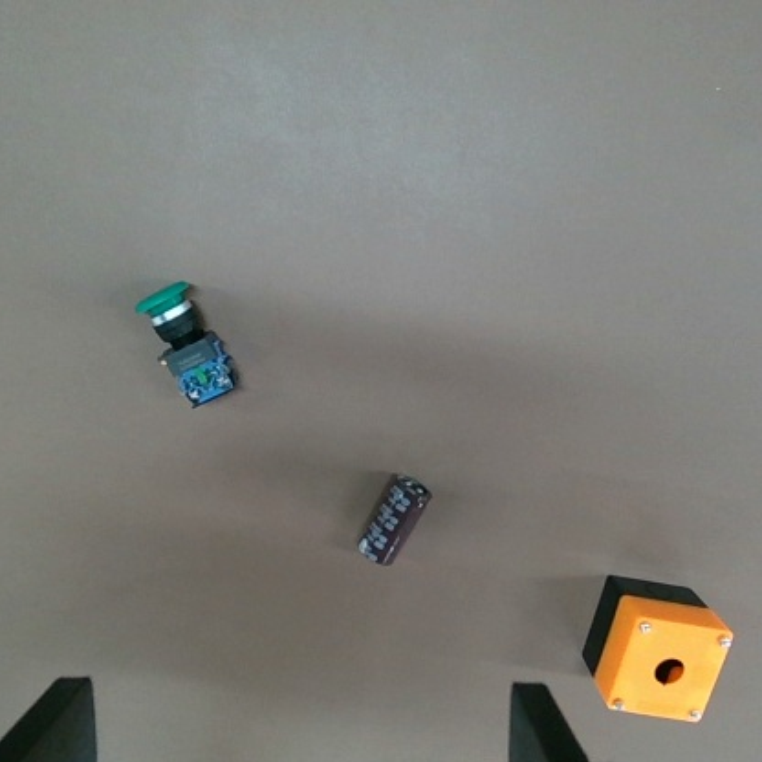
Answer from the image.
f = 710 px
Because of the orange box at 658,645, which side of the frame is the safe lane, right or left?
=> Left
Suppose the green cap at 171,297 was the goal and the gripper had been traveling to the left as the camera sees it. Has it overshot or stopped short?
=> Stopped short
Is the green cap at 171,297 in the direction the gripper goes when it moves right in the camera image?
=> No
